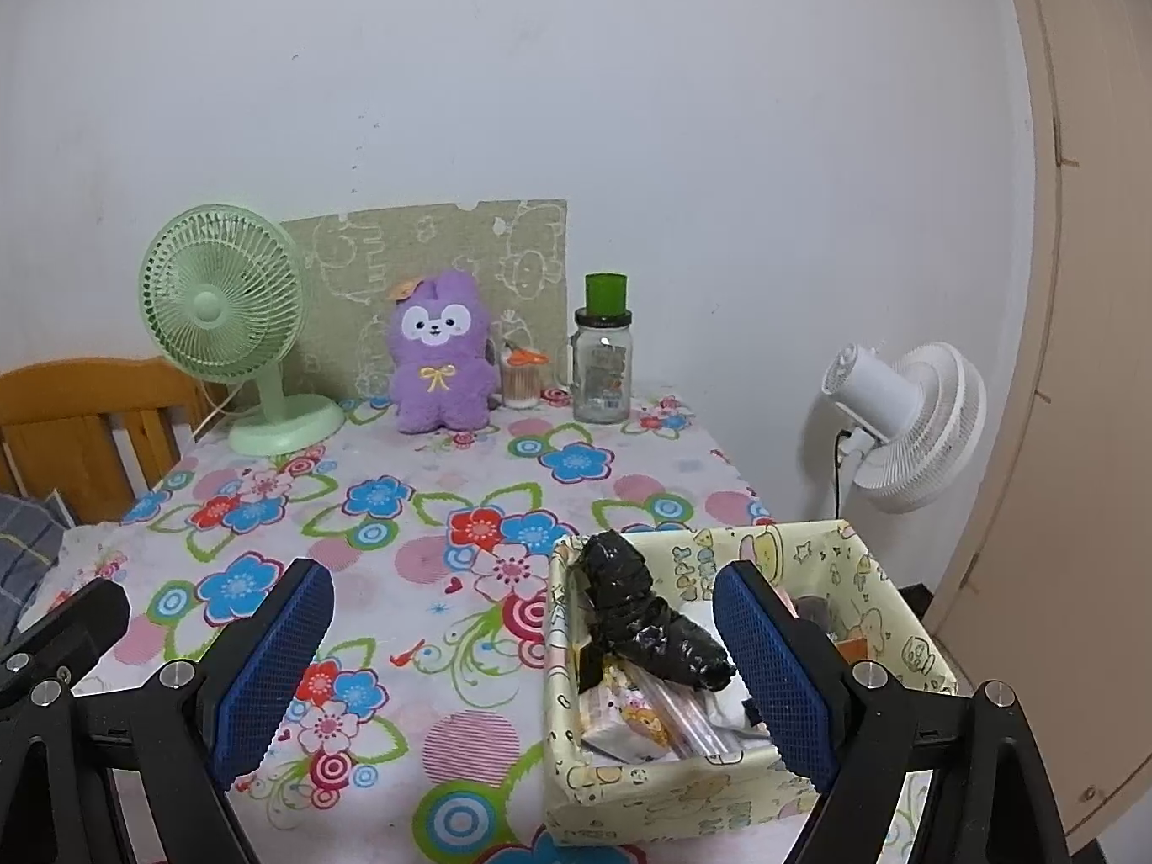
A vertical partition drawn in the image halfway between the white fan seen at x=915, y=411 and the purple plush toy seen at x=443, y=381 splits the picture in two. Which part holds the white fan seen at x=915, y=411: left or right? right
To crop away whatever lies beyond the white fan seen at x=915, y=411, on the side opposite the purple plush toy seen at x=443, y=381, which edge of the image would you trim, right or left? right
